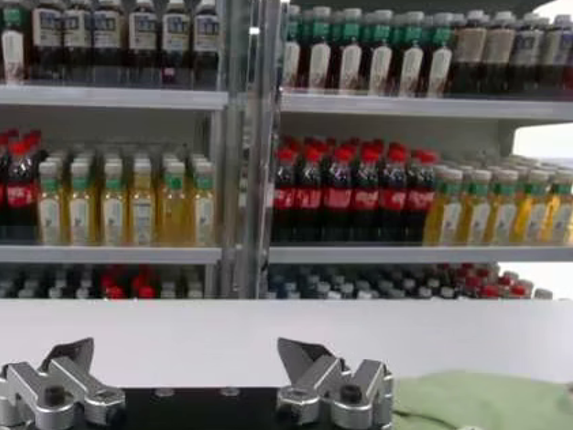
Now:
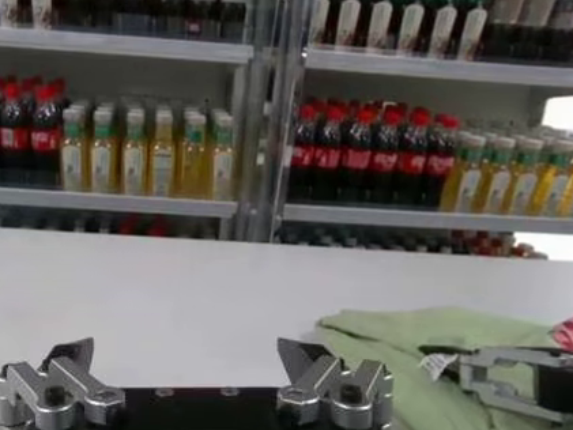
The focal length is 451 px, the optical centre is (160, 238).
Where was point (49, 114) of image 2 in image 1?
[25, 168]
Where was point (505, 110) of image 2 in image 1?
[477, 143]
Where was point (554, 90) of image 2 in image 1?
[522, 121]
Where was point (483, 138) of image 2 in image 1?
[460, 171]
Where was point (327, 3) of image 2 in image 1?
[298, 48]
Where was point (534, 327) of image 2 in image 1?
[551, 386]
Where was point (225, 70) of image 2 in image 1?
[201, 116]
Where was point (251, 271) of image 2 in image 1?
[240, 335]
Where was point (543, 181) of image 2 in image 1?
[522, 211]
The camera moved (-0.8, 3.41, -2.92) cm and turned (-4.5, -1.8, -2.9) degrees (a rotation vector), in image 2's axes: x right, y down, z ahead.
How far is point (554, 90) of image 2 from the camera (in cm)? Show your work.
Match in image 1: (522, 121)
Lens distortion: small
With the camera's turn undone = (522, 121) rotated by (4.5, 1.8, 2.9) degrees = (561, 99)
Shift in y = 99 − 90 = 9 px, too small to triangulate
Estimated depth ≈ 134.4 cm
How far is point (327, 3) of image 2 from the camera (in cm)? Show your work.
Match in image 1: (298, 48)
Lens distortion: small
With the camera's turn undone = (298, 48) rotated by (4.5, 1.8, 2.9) degrees = (330, 11)
Shift in y = 11 − 3 = 8 px, too small to triangulate
Estimated depth ≈ 100.2 cm
